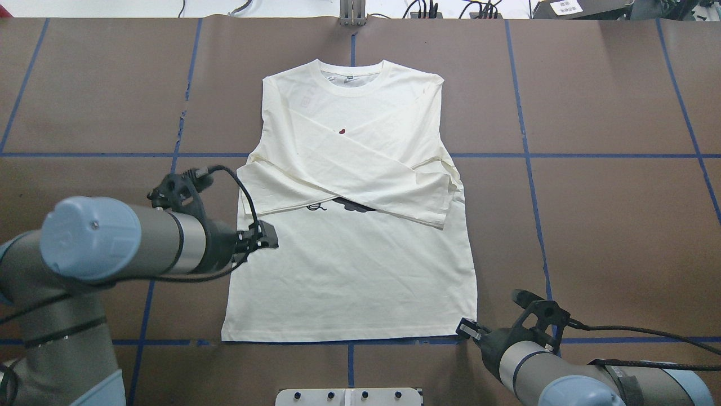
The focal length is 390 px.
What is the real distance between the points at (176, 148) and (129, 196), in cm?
14.3
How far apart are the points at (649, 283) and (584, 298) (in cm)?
14.2
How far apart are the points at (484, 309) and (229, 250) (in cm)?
50.9
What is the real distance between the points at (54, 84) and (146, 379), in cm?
73.7
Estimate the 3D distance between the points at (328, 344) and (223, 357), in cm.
19.9
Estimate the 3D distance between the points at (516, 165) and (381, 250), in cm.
37.1
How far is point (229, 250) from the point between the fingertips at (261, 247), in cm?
14.0
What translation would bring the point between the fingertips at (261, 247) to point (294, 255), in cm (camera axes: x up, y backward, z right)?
-3.1, -13.9, 3.3
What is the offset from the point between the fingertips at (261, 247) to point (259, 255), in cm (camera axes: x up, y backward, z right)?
-3.2, -14.0, -3.9
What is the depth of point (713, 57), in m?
1.02
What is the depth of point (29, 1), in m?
1.19
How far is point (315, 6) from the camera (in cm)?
120.1
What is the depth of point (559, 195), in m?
0.86
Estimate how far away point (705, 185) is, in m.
0.89
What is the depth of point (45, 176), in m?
0.87
